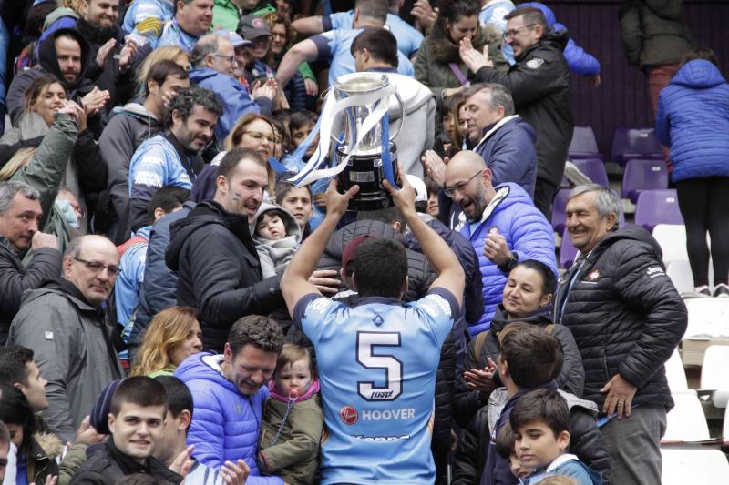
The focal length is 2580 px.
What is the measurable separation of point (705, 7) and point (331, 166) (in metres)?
17.2

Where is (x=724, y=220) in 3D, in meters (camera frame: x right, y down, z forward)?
(2.71, -0.16, 19.35)

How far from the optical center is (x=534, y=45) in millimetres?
18343

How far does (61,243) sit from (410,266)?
3.71 m

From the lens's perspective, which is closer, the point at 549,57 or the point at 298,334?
the point at 298,334

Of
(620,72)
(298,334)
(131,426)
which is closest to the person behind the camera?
(131,426)

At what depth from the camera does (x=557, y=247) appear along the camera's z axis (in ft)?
75.3

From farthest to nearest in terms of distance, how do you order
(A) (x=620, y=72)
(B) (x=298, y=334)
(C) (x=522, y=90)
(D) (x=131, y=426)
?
(A) (x=620, y=72) > (C) (x=522, y=90) > (B) (x=298, y=334) > (D) (x=131, y=426)

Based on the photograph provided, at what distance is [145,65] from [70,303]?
5.70 metres

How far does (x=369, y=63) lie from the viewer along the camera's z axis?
16123 mm

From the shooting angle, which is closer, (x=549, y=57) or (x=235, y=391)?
(x=235, y=391)

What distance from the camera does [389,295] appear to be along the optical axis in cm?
1040

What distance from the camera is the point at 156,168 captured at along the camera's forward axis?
15507 mm

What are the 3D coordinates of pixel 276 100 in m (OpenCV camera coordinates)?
(-0.68, -1.10, 20.00)

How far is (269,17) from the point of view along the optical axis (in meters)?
22.1

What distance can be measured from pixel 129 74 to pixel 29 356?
854 centimetres

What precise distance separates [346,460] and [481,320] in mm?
3220

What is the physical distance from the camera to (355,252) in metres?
10.5

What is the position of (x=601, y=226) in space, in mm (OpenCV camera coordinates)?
(1243, -86, 13484)

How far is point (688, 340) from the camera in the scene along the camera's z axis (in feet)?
56.8

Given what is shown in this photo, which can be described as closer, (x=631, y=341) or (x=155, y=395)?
(x=155, y=395)

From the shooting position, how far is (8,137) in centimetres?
1685

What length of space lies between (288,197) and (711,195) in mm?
5476
